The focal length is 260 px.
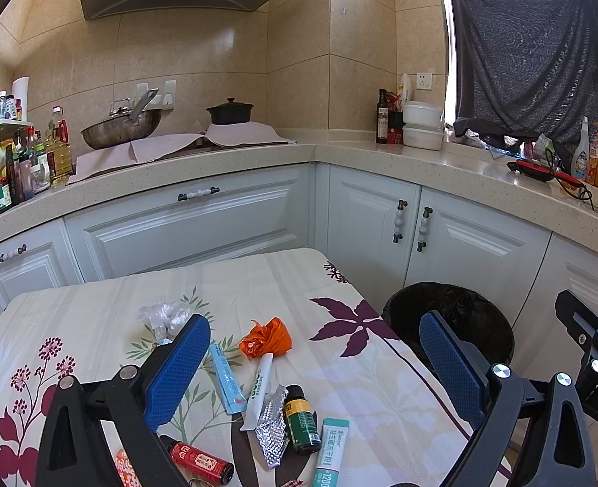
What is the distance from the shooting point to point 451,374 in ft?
0.24

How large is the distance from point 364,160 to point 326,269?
37.6 cm

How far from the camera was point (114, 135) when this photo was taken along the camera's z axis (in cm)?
60.7

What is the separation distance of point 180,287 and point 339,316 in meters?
0.27

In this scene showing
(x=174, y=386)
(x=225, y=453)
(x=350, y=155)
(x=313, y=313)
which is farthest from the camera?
(x=350, y=155)

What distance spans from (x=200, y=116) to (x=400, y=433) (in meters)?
1.29

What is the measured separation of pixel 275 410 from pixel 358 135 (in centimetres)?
104.5

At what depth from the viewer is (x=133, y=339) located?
288mm

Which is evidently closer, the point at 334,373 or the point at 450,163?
the point at 334,373

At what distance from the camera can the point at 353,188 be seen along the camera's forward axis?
2.518 ft

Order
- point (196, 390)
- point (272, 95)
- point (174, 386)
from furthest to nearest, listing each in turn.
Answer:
point (272, 95), point (196, 390), point (174, 386)

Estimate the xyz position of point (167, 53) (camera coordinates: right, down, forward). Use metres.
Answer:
(-0.610, -0.856, 0.830)

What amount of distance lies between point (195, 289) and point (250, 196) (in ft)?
1.41

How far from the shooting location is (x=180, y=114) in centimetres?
99.1

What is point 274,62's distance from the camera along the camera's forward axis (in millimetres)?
1069

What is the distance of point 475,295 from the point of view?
1.521ft

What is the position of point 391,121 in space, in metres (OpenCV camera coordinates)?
(0.375, -0.508, 0.943)

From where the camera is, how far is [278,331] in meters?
0.28

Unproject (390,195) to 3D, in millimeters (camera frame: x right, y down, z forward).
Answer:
(245, -129, 663)

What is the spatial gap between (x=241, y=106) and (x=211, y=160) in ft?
1.26

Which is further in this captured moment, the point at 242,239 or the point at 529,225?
the point at 242,239

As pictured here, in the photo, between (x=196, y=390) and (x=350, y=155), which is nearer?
(x=196, y=390)

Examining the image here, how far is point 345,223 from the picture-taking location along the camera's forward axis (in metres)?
0.84
